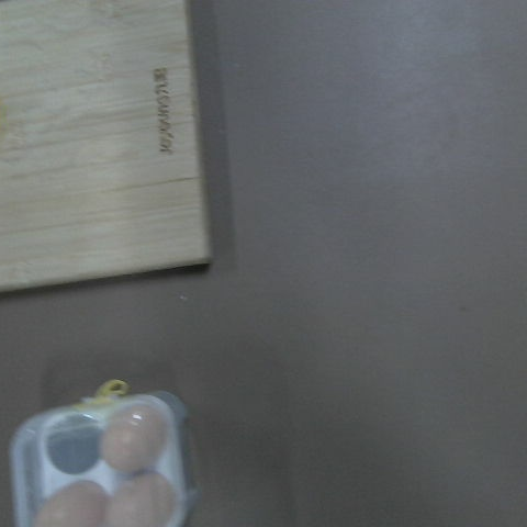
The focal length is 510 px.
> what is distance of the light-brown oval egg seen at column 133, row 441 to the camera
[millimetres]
Estimated at 271 millimetres.
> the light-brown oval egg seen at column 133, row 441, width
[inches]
Around 1.2 inches, I'd say.
